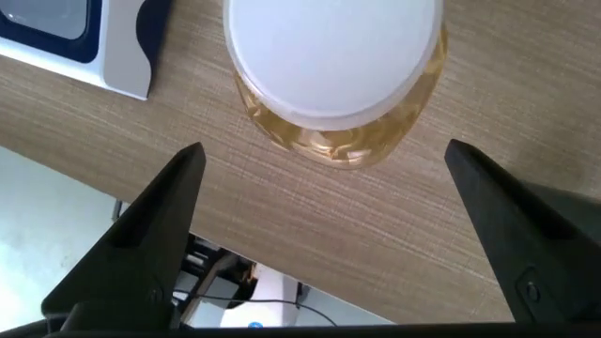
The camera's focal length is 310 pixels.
If I'm looking through this camera, how far away is point (43, 60)?
195 millimeters.
What's the range from the camera to point (33, 35)?
195 millimeters.
What is the distance between point (117, 28) and point (33, 35), measured point to point?
58 millimeters.
depth from camera for point (40, 57)
194 millimeters.
How far does point (117, 28) lie from the point of view of this shot?
189 millimeters.
